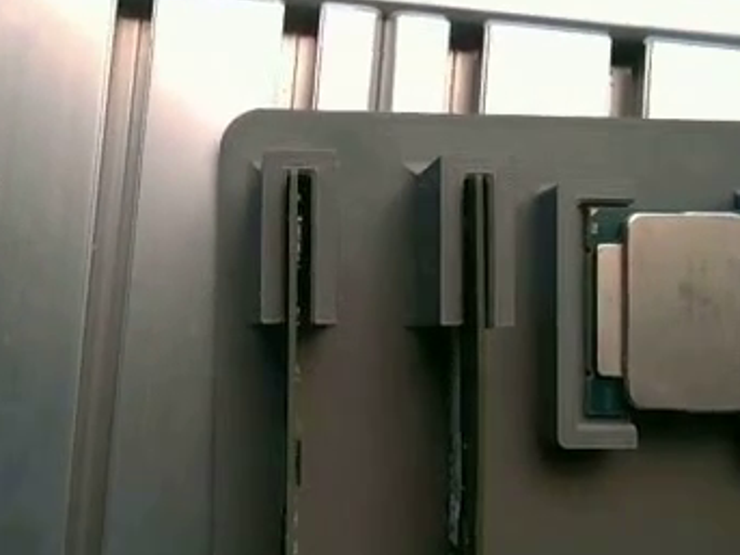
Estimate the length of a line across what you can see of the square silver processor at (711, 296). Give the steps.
True span ≈ 4.2 cm
Edges: (711, 214), (711, 411)
Span in pixels = 411 − 214 = 197 px
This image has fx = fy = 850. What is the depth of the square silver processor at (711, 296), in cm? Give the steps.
Depth = focal length × true span / span in pixels = 850 × 4.2 / 197 = 18.1 cm
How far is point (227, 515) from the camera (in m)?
0.193
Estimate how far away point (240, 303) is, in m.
0.195
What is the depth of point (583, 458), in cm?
19.2
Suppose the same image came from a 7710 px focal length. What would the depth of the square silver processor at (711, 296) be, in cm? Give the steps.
Depth = focal length × true span / span in pixels = 7710 × 4.2 / 197 = 164.4 cm
